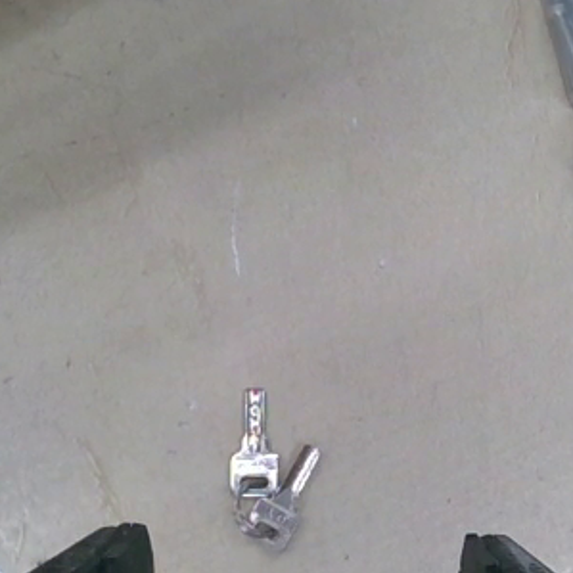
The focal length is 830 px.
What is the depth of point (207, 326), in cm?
31.2
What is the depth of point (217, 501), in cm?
31.0
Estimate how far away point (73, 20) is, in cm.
30.7
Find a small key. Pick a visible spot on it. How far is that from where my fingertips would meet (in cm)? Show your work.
Where the fingertips would meet: pixel (303, 547), depth ≈ 14.8 cm
Small key: pixel (265, 514), depth ≈ 31.0 cm
Forward = object depth − fingertip depth = 31.0 − 14.8 = 16.2 cm
Right of the fingertips ≈ -2.3 cm
Down from the fingertips ≈ 1.4 cm
Straight-line distance = √(forward² + right² + down²) = √(16.2² + (-2.3)² + 1.4²) = 16.4 cm
